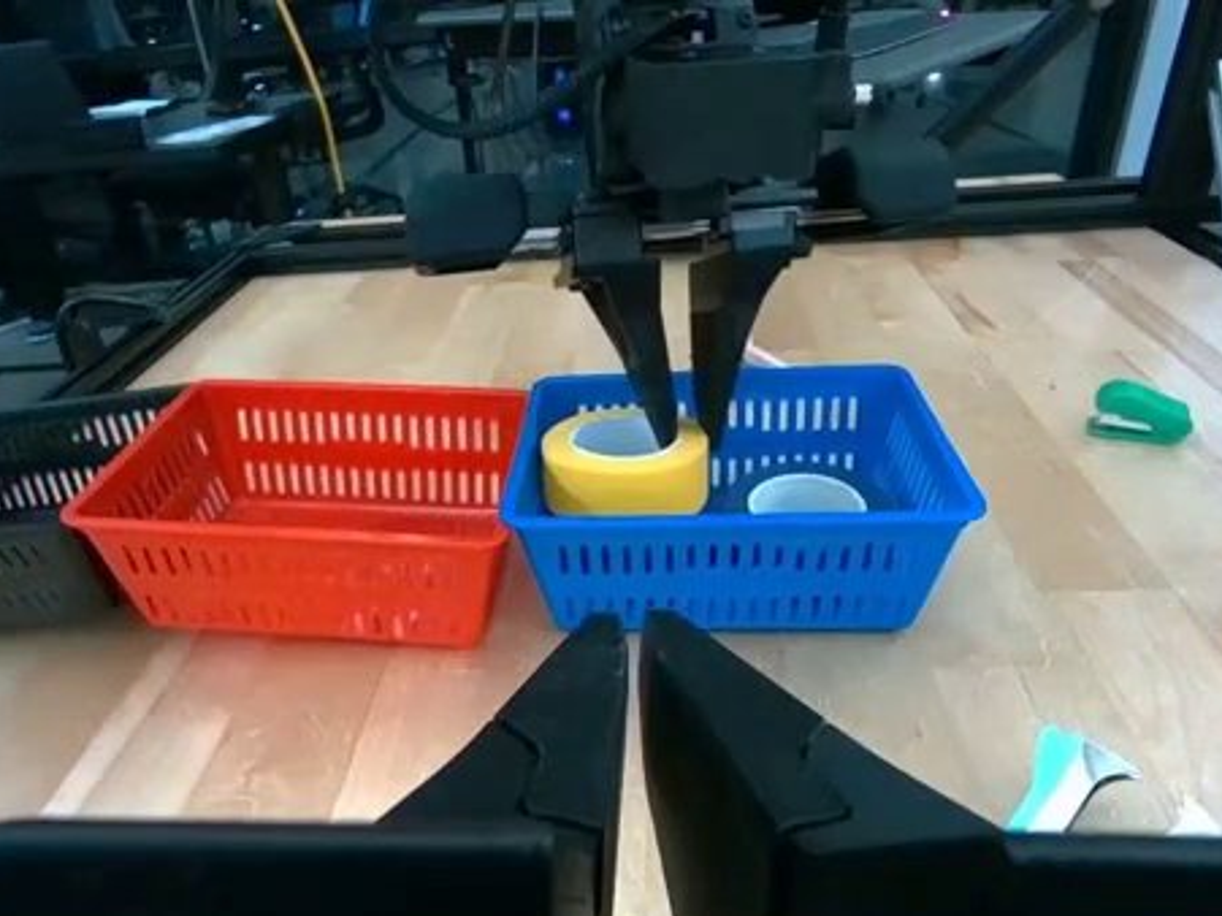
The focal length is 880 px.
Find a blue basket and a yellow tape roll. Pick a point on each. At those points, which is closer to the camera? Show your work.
Blue basket: at (749, 570), depth ~ 29.3 cm
Yellow tape roll: at (611, 475), depth ~ 32.6 cm
Comparison: 29.3 < 32.6
Answer: blue basket
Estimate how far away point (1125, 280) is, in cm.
57.7
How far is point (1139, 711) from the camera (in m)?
0.272
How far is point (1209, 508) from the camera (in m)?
0.357
